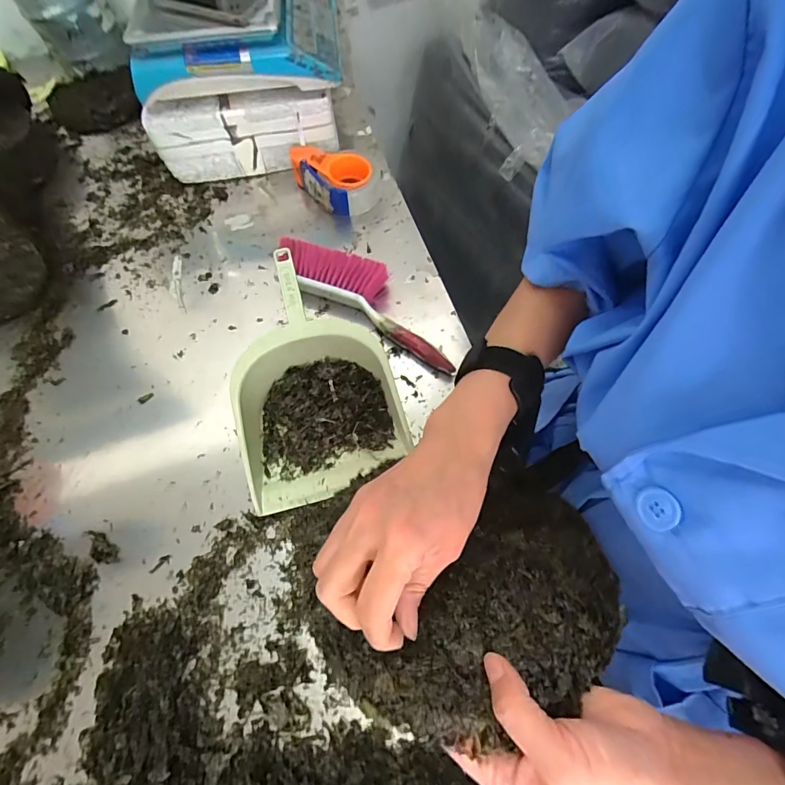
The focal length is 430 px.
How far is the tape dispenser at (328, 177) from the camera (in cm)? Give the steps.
Edge pixels: (295, 179), (377, 179)
Real size across the line of sight ≈ 15.2 cm
Size in the image = 377 - 295 = 82 px
Depth = focal length * real size / size in the image = 430 * 15.2 / 82 = 79.7 cm
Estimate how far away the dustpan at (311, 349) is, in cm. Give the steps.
Edge pixels: (274, 251), (346, 486)
Real size across the line of sight ≈ 34.9 cm
Size in the image = sqrt((346 - 274)^2 + (486 - 251)^2) = 246 px
Depth = focal length * real size / size in the image = 430 * 34.9 / 246 = 61.0 cm
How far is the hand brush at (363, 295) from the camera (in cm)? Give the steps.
Edge pixels: (295, 271), (455, 369)
Real size across the line of sight ≈ 29.6 cm
Size in the image = sqrt((455 - 295)^2 + (369 - 271)^2) = 188 px
Depth = focal length * real size / size in the image = 430 * 29.6 / 188 = 67.7 cm
